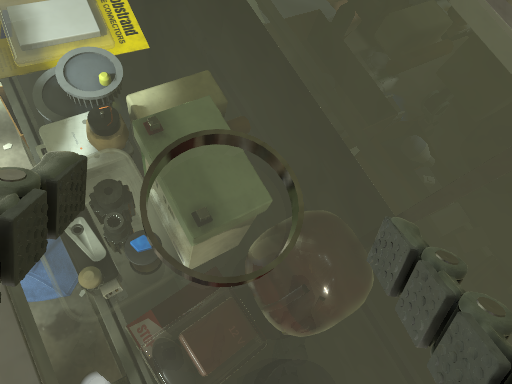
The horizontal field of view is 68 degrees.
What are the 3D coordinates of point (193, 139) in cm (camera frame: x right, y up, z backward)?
(-3.5, 2.9, -20.8)

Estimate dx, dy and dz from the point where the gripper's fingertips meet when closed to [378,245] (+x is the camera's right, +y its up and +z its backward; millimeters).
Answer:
(57, -14, -3)

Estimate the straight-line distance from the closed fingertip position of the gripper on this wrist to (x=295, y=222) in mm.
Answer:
62

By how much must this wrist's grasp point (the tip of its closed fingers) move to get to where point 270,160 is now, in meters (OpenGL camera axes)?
(0.015, 0.026, -0.071)

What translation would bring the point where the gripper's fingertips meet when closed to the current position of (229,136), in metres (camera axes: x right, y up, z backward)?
(-0.008, 0.039, -0.065)

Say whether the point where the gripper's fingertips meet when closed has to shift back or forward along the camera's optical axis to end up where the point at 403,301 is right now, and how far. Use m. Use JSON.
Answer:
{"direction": "back", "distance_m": 0.020}

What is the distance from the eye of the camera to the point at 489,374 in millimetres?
90

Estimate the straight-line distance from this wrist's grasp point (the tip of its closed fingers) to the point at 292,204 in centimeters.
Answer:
7.1

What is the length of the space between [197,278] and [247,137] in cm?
8.4

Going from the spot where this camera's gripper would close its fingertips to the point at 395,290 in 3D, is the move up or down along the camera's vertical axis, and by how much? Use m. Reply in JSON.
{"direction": "down", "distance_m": 0.029}

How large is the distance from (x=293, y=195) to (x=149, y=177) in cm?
7.9

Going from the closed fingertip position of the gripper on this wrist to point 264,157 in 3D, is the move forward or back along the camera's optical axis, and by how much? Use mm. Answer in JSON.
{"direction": "forward", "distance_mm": 72}

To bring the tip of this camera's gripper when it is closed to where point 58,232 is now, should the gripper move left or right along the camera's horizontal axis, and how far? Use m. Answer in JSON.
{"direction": "left", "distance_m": 0.058}

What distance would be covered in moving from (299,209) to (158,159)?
0.079 m

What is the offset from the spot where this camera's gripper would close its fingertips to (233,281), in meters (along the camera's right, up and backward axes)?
(-0.004, -0.035, -0.032)

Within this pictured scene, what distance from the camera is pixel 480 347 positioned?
0.095 m

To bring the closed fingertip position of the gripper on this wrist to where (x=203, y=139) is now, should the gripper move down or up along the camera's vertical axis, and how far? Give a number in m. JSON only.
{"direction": "up", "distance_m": 0.038}

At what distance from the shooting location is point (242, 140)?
21.6cm

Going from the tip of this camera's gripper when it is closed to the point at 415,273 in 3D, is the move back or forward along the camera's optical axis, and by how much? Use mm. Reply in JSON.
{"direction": "back", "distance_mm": 24}

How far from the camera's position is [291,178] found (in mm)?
210
